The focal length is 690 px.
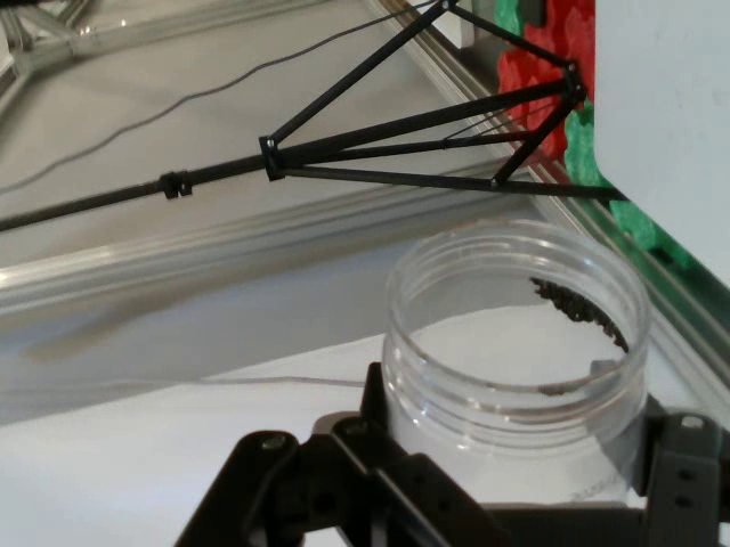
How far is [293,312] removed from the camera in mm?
1026

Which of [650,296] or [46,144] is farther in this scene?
[46,144]

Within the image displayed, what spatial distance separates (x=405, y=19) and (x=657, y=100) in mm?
1371

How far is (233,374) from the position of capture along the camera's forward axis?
93.6 centimetres

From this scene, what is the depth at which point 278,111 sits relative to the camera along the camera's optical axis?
1800mm

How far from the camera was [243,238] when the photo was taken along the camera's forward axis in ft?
3.68

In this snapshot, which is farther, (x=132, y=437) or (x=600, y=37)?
(x=132, y=437)

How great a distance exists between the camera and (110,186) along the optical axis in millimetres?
1611

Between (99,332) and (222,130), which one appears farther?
(222,130)

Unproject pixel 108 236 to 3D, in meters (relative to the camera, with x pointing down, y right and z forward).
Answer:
(-0.079, -0.504, 1.374)

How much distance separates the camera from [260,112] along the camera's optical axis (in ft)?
5.96

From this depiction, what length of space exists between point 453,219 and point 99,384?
23.80 inches

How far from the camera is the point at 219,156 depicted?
5.347 feet

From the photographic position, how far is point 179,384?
94.2cm

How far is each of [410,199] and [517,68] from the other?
0.951 ft

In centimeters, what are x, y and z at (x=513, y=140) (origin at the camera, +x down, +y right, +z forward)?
(-22.2, 24.5, 113.1)

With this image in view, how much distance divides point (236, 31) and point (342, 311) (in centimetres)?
181.4

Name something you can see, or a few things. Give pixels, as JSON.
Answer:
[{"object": "clear plastic jar", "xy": [513, 341]}]
